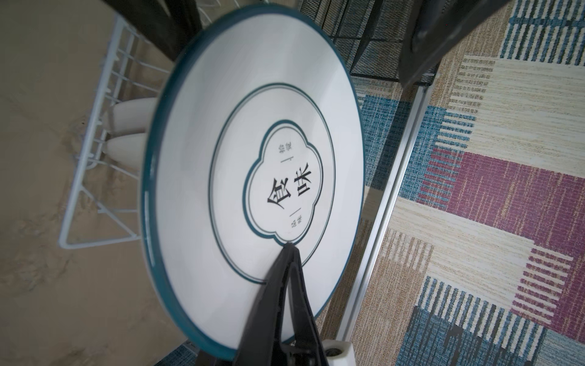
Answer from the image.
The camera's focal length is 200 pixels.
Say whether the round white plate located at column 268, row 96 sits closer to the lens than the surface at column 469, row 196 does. Yep.
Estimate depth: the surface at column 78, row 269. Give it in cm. 27.8 centimetres.
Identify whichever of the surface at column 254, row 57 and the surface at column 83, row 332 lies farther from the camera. The surface at column 83, row 332.
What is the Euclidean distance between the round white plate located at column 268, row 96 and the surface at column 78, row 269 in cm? 36.3 centimetres.
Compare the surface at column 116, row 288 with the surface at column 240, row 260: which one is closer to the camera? The surface at column 240, row 260.
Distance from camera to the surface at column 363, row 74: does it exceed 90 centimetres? Nope.
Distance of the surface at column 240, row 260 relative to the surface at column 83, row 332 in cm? 39.5 centimetres.
